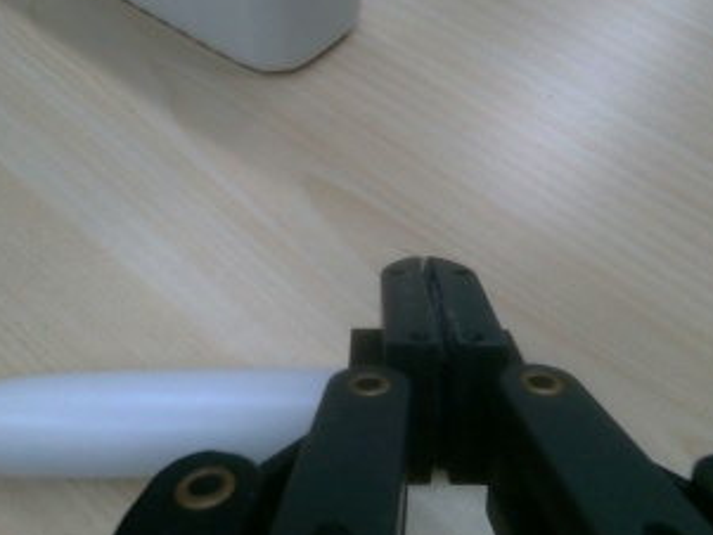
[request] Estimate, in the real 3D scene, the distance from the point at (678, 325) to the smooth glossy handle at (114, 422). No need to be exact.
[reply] ~17 centimeters
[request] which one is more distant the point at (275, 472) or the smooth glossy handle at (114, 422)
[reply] the smooth glossy handle at (114, 422)
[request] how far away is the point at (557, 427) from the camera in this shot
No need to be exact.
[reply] ~6 centimeters
